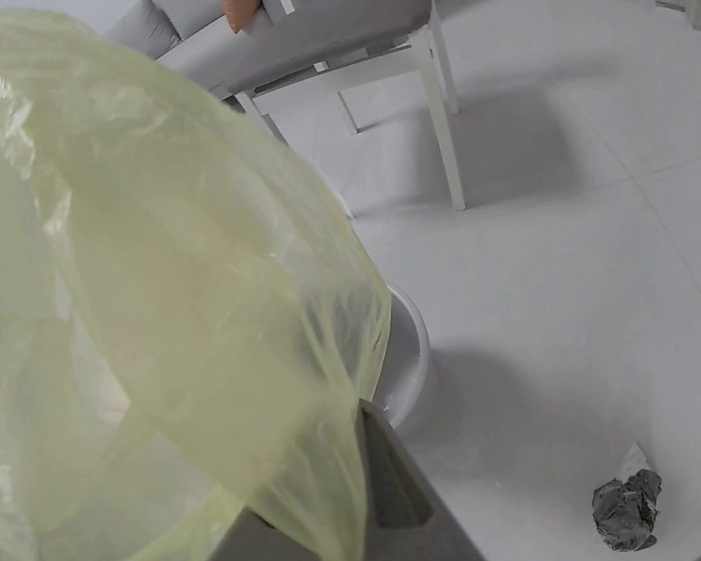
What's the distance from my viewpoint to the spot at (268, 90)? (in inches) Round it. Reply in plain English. Relative to the camera, the spot at (268, 90) sits at a depth of 20 inches.
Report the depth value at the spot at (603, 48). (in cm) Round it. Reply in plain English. The camera is separated from the spot at (603, 48) by 74 centimetres.
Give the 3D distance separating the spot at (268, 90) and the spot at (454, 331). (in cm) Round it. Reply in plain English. The distance from the spot at (268, 90) to the spot at (454, 331) is 55 centimetres.
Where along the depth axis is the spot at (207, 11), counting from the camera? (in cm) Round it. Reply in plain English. Along the camera's viewing axis, the spot at (207, 11) is 129 centimetres out.
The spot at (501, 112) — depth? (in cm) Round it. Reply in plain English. The spot at (501, 112) appears at a camera distance of 79 centimetres.
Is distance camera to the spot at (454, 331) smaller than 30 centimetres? no
